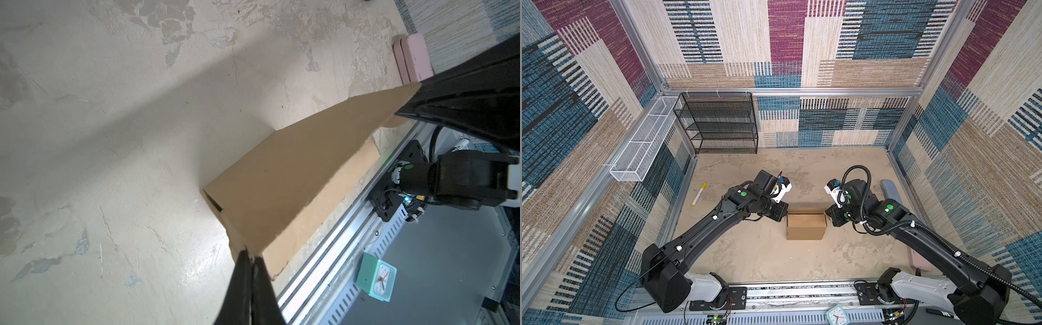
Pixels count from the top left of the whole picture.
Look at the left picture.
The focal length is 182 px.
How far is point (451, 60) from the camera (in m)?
0.465
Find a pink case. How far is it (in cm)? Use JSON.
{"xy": [410, 56], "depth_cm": 40.6}
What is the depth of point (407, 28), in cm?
46.0
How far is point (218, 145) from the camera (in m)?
0.273
